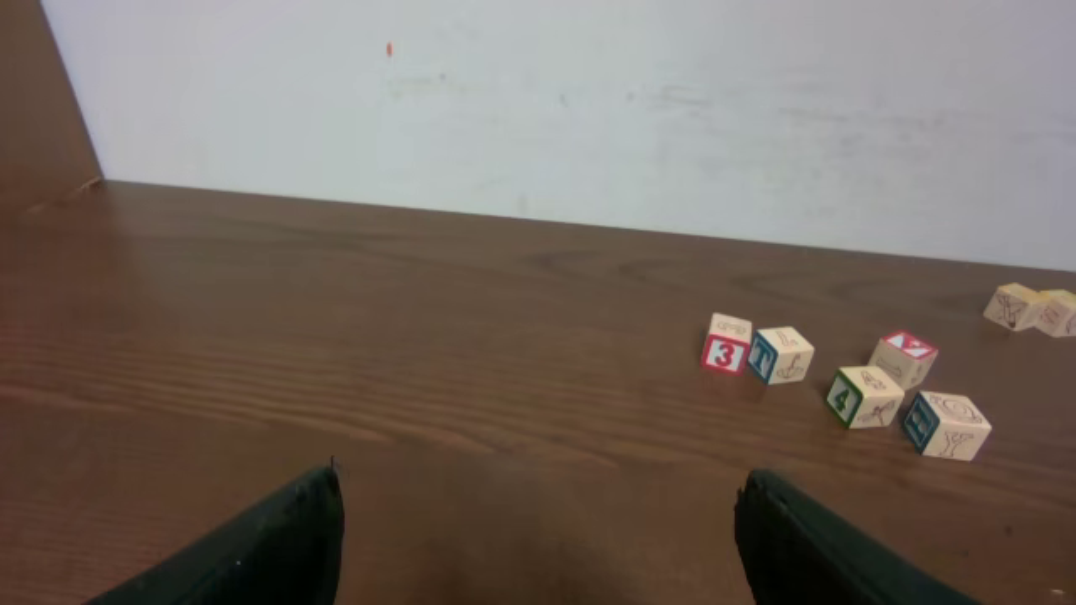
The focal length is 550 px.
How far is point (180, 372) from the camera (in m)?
0.36
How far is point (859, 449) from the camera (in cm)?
34.3
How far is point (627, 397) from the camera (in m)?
0.37
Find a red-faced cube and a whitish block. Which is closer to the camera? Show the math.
Red-faced cube: pixel (727, 347), depth: about 39.1 cm
Whitish block: pixel (947, 427), depth: about 32.7 cm
Comparison: 32.7 < 39.1
Closer: whitish block
